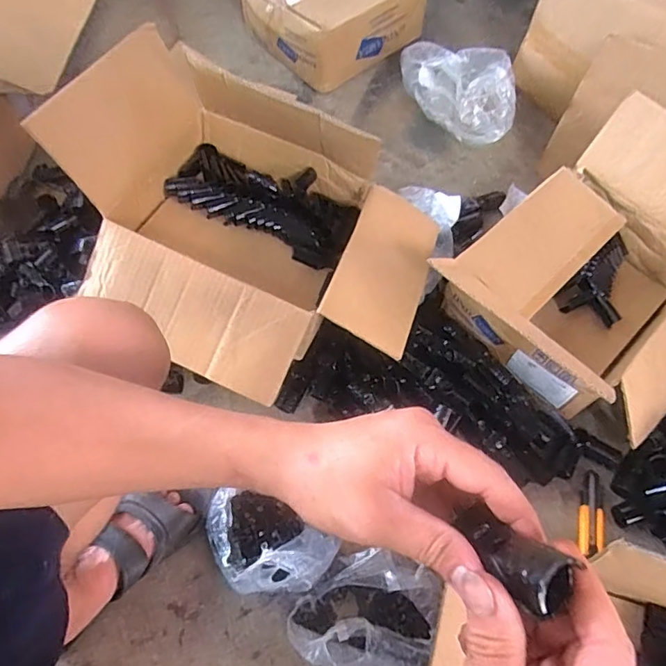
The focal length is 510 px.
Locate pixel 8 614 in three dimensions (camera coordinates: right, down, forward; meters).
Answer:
(-0.251, 0.218, 0.394)

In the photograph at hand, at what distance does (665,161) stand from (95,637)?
108.5 centimetres

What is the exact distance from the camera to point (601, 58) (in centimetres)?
92.7

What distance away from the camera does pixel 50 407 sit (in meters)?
0.297

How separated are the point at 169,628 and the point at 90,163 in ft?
2.063

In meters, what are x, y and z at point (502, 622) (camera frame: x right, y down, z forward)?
(0.075, 0.129, 0.226)

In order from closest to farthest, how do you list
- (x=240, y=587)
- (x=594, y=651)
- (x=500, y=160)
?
(x=594, y=651), (x=240, y=587), (x=500, y=160)

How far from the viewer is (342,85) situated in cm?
112.7

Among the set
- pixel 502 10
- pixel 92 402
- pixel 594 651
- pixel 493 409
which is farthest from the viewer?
pixel 502 10

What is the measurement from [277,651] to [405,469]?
51.0 cm

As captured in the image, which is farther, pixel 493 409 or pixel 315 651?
pixel 493 409

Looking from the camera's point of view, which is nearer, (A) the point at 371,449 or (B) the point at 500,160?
(A) the point at 371,449

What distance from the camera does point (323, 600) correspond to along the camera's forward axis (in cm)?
67.5

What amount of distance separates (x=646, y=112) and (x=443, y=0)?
73.7 cm

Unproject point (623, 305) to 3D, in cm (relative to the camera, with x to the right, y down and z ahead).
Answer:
(48.7, -4.6, 85.4)

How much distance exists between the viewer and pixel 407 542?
0.263 metres

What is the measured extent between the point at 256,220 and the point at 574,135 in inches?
26.00

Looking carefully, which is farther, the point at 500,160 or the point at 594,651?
the point at 500,160

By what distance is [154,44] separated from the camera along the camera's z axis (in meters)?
0.722

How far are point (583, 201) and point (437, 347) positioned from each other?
381 millimetres

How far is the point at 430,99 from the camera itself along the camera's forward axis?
3.411 ft

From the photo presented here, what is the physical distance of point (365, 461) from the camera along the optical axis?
0.273 meters

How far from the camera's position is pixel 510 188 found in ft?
3.360
